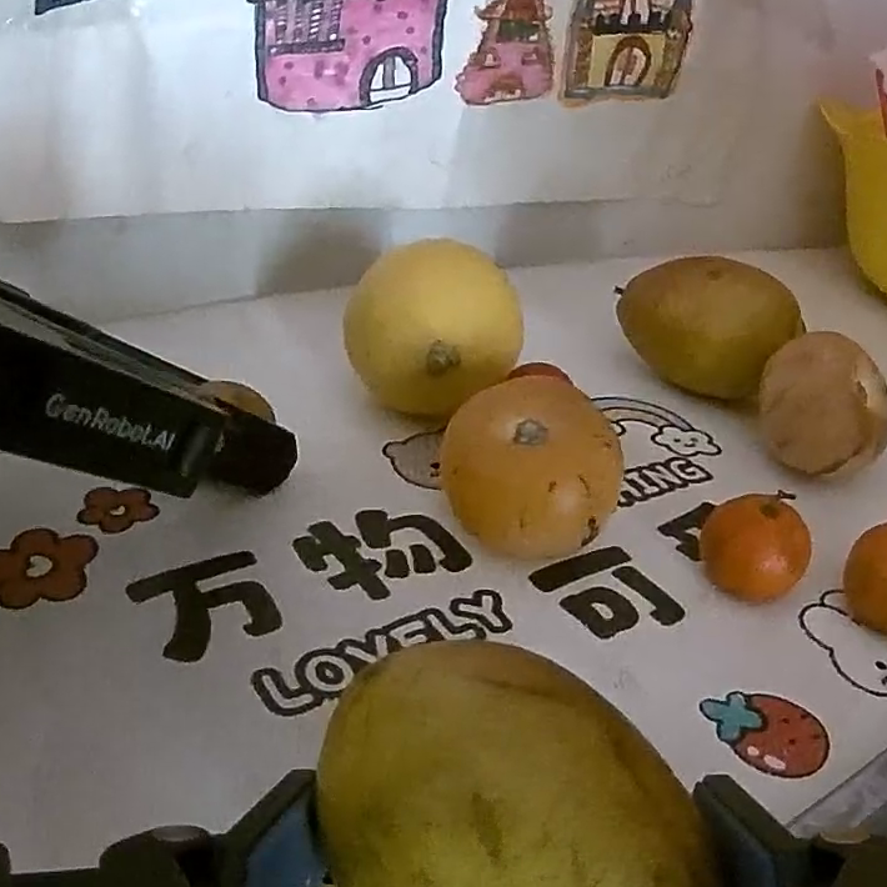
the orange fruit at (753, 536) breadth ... 30mm
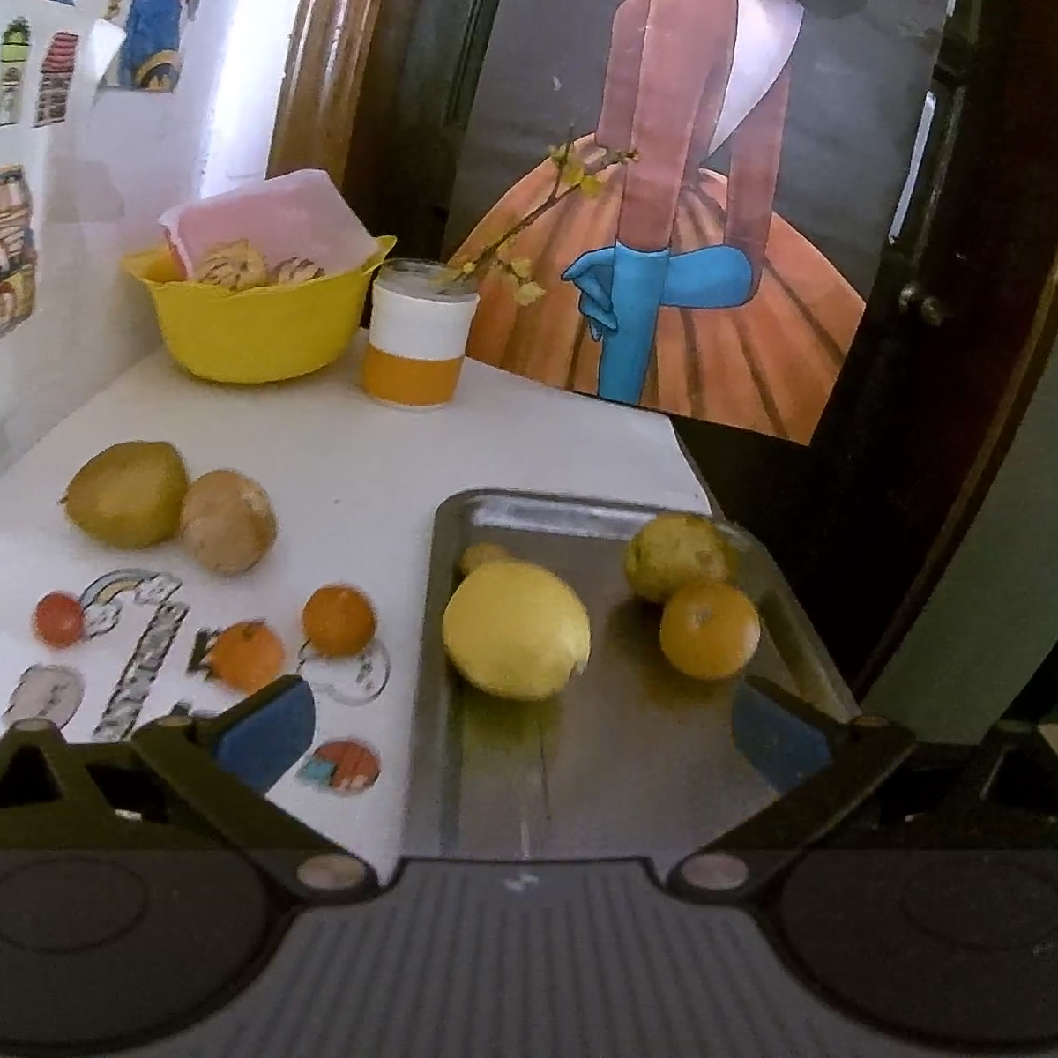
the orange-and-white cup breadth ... 78mm
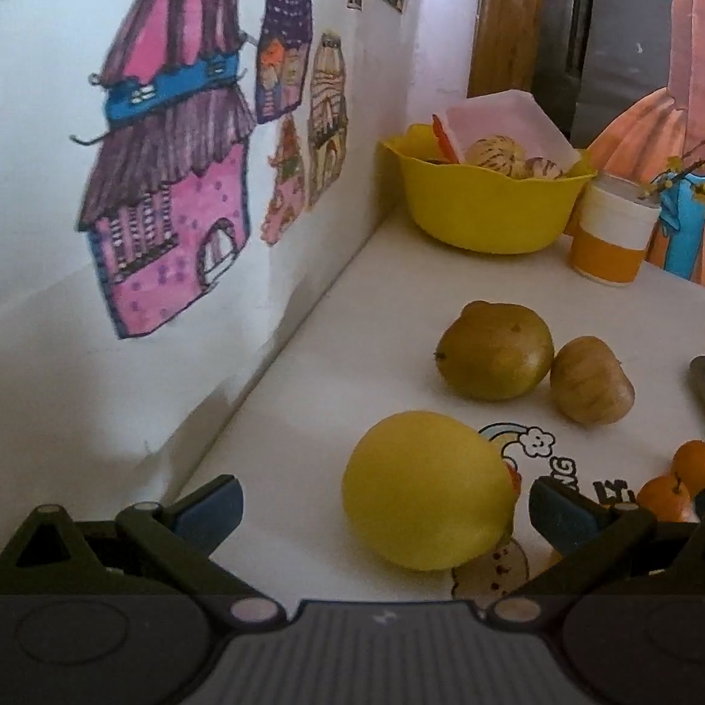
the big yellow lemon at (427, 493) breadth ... 60mm
